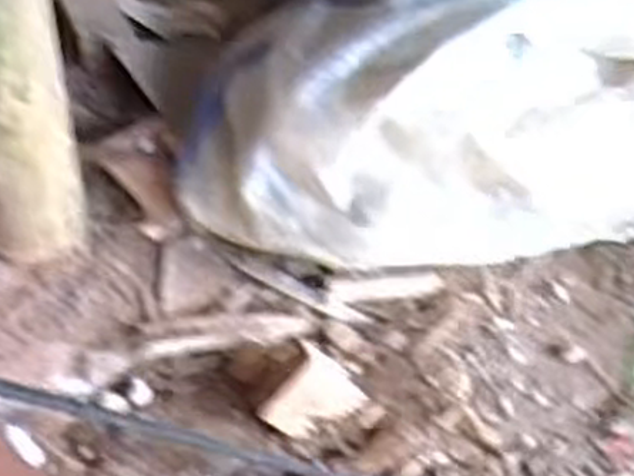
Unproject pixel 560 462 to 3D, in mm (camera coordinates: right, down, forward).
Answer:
(172, 158, 750)

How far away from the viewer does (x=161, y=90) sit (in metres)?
1.00

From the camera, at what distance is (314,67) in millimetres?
862

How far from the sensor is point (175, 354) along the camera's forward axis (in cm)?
84.1

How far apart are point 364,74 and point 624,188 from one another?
8.75 inches

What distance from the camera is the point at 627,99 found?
87.4cm

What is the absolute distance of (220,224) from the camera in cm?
86.6

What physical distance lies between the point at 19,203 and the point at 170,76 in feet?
0.69

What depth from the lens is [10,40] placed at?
2.541 ft

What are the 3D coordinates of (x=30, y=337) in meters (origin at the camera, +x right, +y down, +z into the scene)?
(-0.216, 0.077, 0.875)

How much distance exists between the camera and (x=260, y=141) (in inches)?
33.48

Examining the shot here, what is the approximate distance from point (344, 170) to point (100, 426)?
255 mm

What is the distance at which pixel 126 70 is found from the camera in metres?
1.03

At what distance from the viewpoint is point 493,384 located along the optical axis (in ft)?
2.64

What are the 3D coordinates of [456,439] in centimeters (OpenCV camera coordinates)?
(10.0, 14.4, 77.2)
